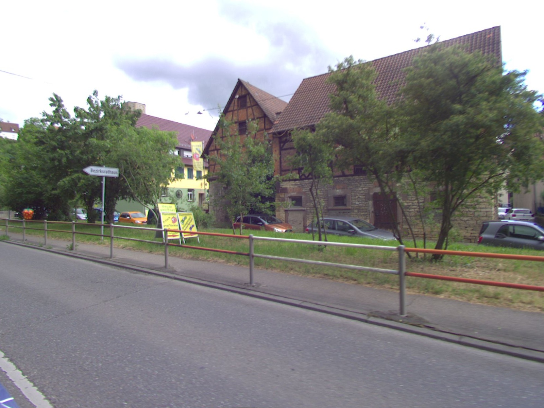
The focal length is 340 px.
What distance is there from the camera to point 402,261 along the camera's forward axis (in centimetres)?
760

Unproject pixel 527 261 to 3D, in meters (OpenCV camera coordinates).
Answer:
(5.06, 1.11, 7.15)

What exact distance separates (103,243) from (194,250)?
4.57m

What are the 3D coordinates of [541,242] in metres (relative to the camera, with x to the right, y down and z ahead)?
(7.85, 1.10, 10.55)

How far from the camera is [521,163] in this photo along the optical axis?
5631 millimetres

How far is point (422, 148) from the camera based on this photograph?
604 centimetres

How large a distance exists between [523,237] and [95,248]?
44.5ft

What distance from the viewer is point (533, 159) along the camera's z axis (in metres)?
5.87

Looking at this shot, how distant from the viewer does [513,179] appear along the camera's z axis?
268 inches

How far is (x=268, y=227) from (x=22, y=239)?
11.1 metres

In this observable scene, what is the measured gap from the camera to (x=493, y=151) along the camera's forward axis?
5572 millimetres

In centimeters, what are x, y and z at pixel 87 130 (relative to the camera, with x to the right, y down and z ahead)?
(-952, -368, 1682)

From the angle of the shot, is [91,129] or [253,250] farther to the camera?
[91,129]

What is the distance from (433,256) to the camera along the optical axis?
7.74 meters

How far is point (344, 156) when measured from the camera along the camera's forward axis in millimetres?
8713

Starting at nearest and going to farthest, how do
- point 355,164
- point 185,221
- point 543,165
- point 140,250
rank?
point 543,165, point 355,164, point 140,250, point 185,221

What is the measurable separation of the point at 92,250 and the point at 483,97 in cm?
1046

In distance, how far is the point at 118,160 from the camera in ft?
50.9

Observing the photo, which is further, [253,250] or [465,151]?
[253,250]

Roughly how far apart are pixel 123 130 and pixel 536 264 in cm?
1419

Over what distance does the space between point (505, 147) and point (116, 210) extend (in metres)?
17.8

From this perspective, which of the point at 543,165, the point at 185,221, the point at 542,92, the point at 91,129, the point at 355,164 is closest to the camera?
the point at 542,92

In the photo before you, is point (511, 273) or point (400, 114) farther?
point (400, 114)
